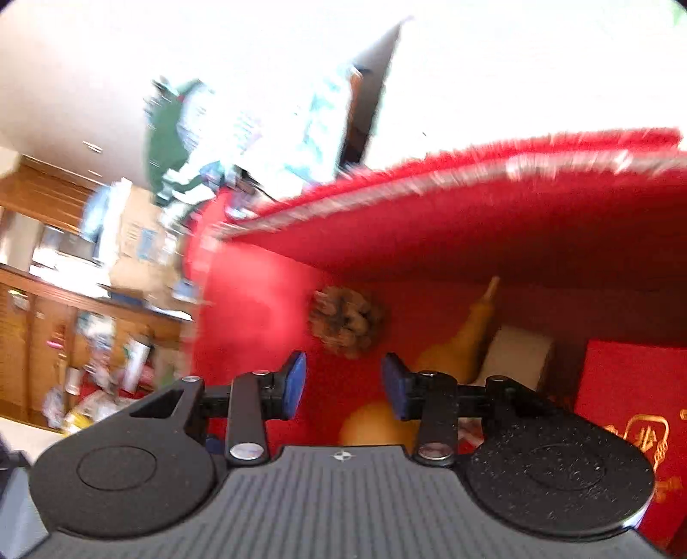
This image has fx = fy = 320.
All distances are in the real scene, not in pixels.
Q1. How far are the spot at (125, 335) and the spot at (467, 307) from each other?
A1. Roughly 246.5 cm.

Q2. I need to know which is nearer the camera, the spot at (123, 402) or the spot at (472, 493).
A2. The spot at (472, 493).

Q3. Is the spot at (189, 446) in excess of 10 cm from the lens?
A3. Nope.

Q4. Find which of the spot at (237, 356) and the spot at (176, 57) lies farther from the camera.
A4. The spot at (176, 57).

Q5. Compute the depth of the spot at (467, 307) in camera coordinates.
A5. Roughly 20.9 cm.

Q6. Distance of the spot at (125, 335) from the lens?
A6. Roughly 194.4 cm.

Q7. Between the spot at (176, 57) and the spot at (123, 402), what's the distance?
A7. Roughly 167.4 cm.

